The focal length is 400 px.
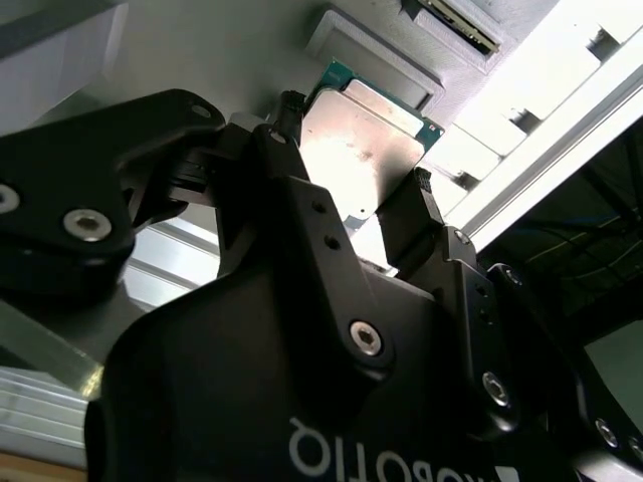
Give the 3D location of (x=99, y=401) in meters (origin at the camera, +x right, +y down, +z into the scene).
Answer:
(-0.031, 0.023, 0.056)

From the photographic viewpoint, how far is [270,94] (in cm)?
17.7

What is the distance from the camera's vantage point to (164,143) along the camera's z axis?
9.1 centimetres

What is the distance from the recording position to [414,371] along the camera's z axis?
80 millimetres

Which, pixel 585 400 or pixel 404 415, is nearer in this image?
pixel 404 415

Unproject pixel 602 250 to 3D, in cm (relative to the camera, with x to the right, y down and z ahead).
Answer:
(95.4, 3.7, 132.7)

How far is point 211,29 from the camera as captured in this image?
16.0 cm

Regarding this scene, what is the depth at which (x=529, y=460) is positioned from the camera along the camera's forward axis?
0.258 feet

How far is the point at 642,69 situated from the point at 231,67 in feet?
0.594

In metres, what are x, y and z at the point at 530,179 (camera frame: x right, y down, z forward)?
(0.114, -0.032, 0.212)

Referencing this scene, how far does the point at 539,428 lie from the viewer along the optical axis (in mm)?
87

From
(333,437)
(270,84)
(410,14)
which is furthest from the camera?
(270,84)

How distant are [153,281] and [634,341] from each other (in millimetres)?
1259

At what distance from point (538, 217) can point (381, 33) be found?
121.4cm

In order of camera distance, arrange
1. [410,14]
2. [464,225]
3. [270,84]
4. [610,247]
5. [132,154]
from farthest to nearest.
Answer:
1. [610,247]
2. [464,225]
3. [270,84]
4. [410,14]
5. [132,154]

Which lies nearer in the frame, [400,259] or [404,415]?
[404,415]

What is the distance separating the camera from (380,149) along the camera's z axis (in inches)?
5.81

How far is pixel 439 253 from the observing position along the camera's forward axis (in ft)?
0.399

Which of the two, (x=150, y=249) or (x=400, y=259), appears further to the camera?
(x=150, y=249)

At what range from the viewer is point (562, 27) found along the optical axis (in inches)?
6.46

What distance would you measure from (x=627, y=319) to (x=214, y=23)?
127.5cm

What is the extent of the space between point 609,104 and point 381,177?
0.404 ft

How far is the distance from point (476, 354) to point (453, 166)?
14.8 centimetres
